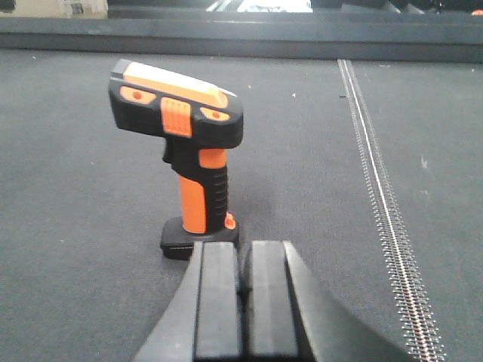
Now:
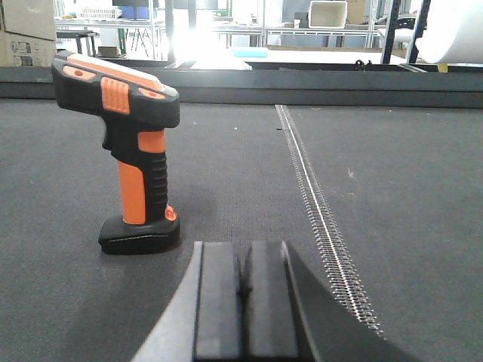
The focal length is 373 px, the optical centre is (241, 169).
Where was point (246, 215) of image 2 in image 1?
[307, 216]
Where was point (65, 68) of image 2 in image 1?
[122, 89]
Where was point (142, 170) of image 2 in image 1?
[203, 185]
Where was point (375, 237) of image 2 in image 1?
[451, 256]
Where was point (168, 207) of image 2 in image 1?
[228, 215]
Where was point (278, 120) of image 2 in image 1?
[341, 83]
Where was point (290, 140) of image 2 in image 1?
[355, 113]
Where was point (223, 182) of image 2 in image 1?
[281, 170]
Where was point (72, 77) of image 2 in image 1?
[130, 102]
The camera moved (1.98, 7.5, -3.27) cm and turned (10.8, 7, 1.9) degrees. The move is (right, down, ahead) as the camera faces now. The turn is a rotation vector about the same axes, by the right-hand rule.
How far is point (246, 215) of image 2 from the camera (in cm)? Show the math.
Same point in image 1: (307, 216)
Lens distortion: small
With the camera's turn undone = (307, 216) rotated by (-10.8, -7, -1.9) degrees = (265, 287)
Disparity in y = 287 - 215 = 72 px
Pixels from centre = 287 - 169 = 118 px
Depth = (focal length * move down - pixels from centre * move ahead) / disparity = (373 * 7.5 - 118 * (-3.27)) / 72 = (2797.5 - (-385.86)) / 72 = 3183.36 / 72 = 44.2 cm
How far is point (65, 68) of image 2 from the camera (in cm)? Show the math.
Same point in image 1: (122, 89)
Lens distortion: small
With the camera's turn undone = (122, 89) rotated by (-10.8, -7, -1.9) degrees = (71, 163)
Disparity in y = 163 - 68 = 95 px
Pixels from centre = 163 - 169 = -6 px
Depth = (focal length * move down - pixels from centre * move ahead) / disparity = (373 * 7.5 - (-6) * (-3.27)) / 95 = (2797.5 - 19.62) / 95 = 2777.88 / 95 = 29.2 cm
